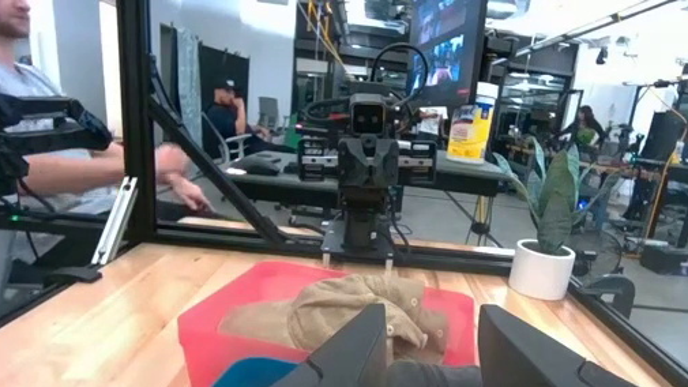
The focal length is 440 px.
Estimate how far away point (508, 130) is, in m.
5.127
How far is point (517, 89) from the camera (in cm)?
501.2
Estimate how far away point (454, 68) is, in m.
1.099
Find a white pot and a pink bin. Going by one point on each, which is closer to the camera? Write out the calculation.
White pot: pixel (540, 278), depth ≈ 70.1 cm
Pink bin: pixel (273, 281), depth ≈ 53.4 cm
Depths: 53.4 < 70.1
Answer: pink bin
